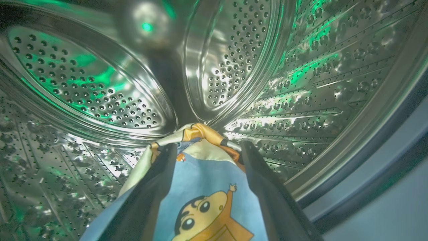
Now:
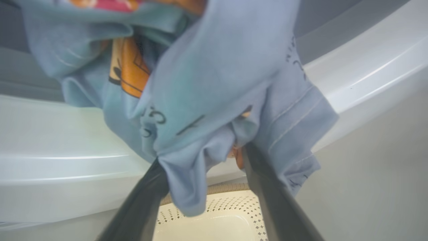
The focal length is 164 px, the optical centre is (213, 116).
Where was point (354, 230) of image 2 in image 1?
out of view
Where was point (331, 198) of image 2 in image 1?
out of view
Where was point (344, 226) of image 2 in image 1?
out of view
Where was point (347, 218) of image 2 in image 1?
out of view
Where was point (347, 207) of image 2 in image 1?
out of view
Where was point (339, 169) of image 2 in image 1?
out of view
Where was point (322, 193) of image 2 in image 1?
out of view
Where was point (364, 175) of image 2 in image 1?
out of view
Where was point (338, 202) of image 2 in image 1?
out of view
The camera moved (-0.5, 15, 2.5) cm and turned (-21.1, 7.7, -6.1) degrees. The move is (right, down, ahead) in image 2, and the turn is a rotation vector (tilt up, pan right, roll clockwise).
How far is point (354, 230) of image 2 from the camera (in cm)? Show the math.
In image 1: out of view, so can't triangulate
Depth by eye ≈ 34.9 cm
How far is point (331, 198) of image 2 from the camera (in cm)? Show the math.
In image 1: out of view, so can't triangulate
Depth by eye ≈ 38.2 cm
